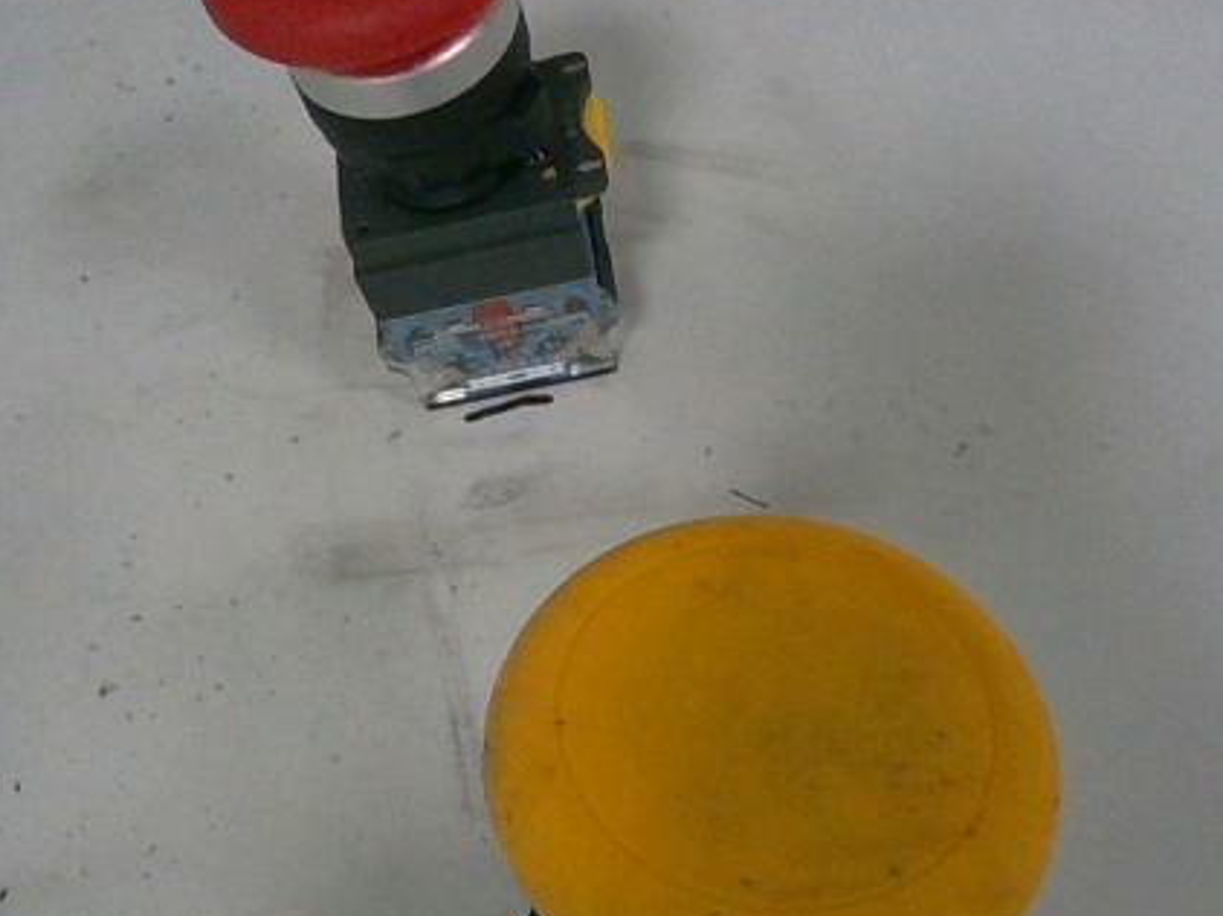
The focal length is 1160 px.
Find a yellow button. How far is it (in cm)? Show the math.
Pixel: (769, 755)
Edge pixels: (485, 773), (1056, 773)
Size in the image = 1056 − 485 = 571 px
Actual size ≈ 3.7 cm
Distance from the camera = focal length × actual size ÷ size in the image = 1160 × 3.7 ÷ 571 = 7.5 cm
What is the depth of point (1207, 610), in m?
0.159
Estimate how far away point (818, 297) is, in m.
0.186
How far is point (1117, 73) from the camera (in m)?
0.193
